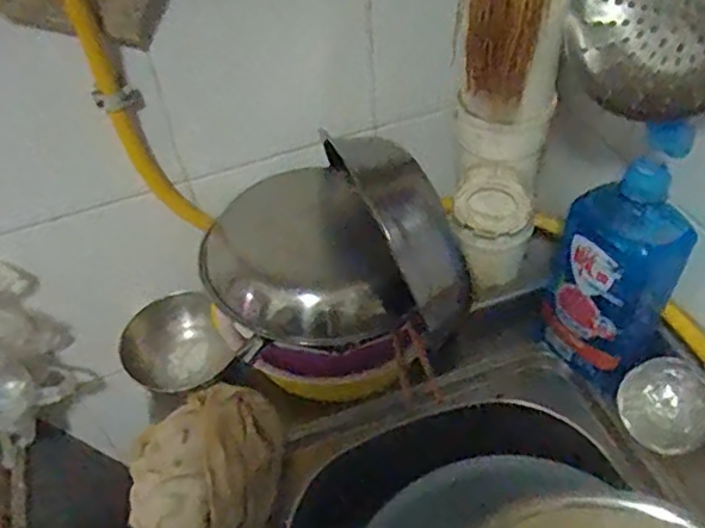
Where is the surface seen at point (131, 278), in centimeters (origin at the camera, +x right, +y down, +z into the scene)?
(-23.8, 1.5, 71.9)

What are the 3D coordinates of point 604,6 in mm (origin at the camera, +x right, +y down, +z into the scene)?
(192, -197, 509)

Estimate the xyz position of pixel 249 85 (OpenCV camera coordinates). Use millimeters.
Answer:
(-98, -171, 633)

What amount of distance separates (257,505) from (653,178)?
42.3 centimetres

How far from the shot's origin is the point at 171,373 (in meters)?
0.690

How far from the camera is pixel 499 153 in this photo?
1.847ft

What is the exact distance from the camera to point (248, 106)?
644 millimetres

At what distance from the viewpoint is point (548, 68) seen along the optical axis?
1.716ft

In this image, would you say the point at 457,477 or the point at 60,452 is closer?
the point at 457,477

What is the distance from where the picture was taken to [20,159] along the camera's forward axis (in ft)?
2.003

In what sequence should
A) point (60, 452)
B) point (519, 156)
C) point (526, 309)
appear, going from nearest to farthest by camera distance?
point (519, 156), point (526, 309), point (60, 452)

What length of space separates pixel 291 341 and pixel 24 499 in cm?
36.6

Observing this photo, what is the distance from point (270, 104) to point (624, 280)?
0.365 m

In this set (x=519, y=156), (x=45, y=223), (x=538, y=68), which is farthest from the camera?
(x=45, y=223)

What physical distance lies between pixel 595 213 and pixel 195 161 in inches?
14.97

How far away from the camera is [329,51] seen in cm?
63.1

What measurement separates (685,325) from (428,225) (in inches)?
9.73

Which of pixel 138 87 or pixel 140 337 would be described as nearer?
pixel 138 87

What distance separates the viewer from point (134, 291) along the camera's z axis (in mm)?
727

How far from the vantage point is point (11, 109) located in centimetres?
57.9

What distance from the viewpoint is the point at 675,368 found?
0.623 m

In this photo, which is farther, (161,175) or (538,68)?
(161,175)

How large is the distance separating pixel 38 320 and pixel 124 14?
0.334 m
